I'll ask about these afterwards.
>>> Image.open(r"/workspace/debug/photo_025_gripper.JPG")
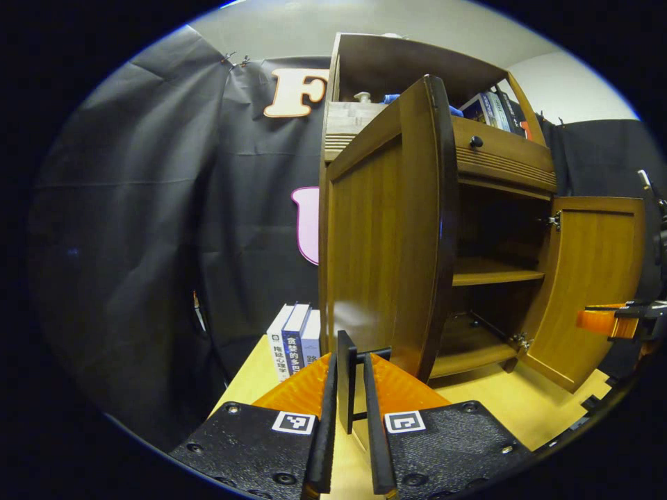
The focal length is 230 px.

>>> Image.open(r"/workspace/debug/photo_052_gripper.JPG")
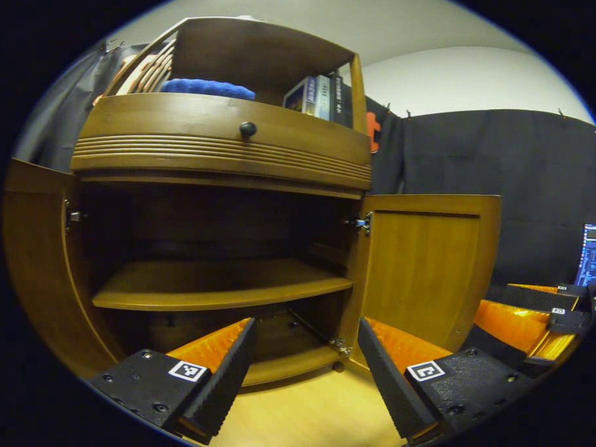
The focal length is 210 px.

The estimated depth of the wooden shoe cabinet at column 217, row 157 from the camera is 261 mm.
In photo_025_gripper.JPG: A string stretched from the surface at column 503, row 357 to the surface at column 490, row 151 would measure 607 mm.
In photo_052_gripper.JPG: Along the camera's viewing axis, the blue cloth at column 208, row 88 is 262 mm out.
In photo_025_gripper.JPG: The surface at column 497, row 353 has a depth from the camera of 449 mm.
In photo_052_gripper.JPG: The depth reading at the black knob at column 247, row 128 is 261 mm.
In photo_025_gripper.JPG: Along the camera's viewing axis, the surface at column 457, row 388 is 443 mm out.
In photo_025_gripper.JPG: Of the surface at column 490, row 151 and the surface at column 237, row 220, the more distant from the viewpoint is the surface at column 237, row 220.
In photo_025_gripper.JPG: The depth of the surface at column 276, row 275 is 773 mm.
